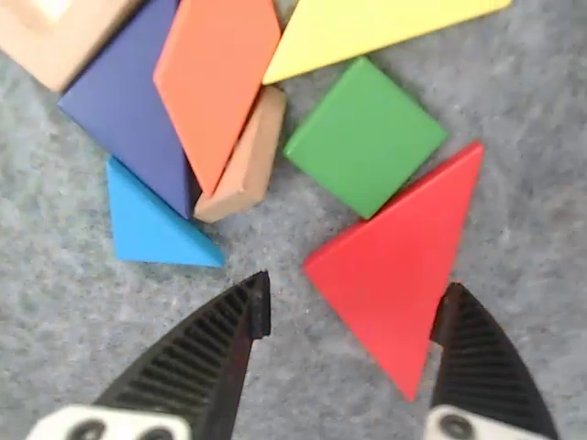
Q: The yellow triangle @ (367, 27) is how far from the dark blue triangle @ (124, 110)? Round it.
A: approx. 0.07 meters
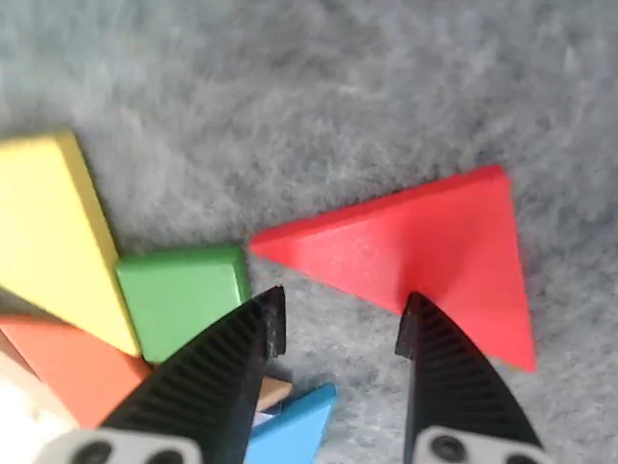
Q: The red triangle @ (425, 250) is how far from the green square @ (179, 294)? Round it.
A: approx. 0.07 meters
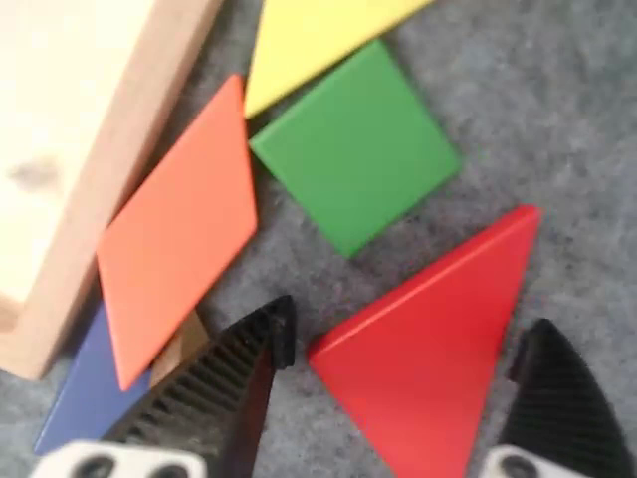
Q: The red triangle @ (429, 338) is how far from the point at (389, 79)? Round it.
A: approx. 0.06 meters
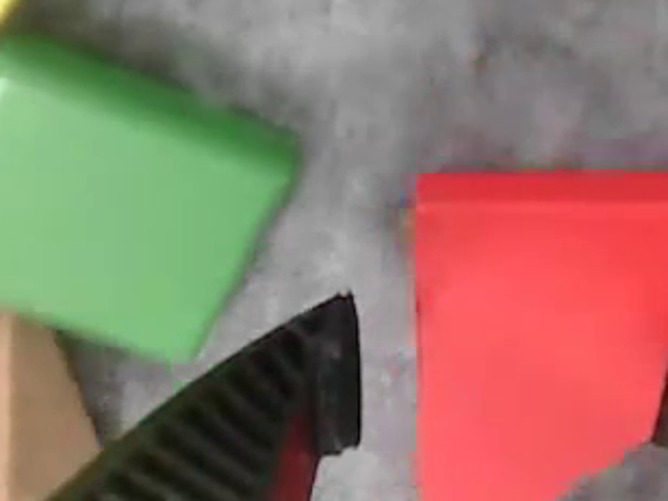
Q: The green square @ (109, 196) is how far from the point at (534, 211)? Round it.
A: approx. 0.05 meters
